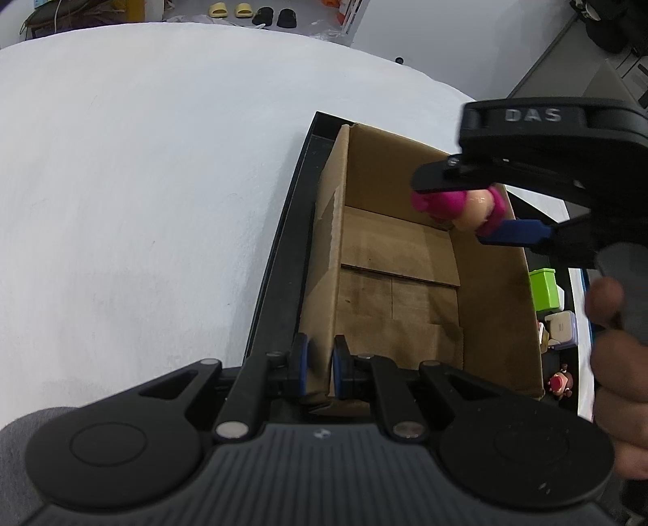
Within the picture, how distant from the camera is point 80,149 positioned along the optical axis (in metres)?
0.244

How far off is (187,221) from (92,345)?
0.135m

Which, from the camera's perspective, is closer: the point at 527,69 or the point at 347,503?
the point at 347,503

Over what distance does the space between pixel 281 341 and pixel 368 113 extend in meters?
0.332

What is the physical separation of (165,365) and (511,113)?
251 mm

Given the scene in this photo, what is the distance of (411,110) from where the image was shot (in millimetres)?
417

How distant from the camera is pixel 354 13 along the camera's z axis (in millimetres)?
1137

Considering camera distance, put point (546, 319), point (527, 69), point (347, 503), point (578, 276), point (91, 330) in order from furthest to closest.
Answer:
point (527, 69), point (578, 276), point (546, 319), point (91, 330), point (347, 503)

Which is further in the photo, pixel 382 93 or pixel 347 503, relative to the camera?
pixel 382 93

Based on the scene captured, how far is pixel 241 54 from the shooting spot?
14.74 inches

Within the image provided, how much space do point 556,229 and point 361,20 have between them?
143.6 centimetres

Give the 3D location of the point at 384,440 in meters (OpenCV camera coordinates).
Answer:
(0.014, 0.036, 0.056)

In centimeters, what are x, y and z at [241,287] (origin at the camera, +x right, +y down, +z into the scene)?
(-6.3, 1.3, 23.7)

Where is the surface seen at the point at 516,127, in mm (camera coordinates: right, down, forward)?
(69, -50, 81)

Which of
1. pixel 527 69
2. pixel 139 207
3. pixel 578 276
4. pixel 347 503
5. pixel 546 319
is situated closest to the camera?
pixel 347 503

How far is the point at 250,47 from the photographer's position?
389 millimetres

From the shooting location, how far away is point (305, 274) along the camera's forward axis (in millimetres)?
255

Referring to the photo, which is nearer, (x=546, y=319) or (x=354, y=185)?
(x=354, y=185)

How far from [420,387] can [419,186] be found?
102 mm

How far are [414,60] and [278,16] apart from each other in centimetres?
85.5

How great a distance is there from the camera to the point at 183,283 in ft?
0.739

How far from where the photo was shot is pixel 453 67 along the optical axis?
1.171 m

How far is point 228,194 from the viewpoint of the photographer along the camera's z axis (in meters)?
0.268
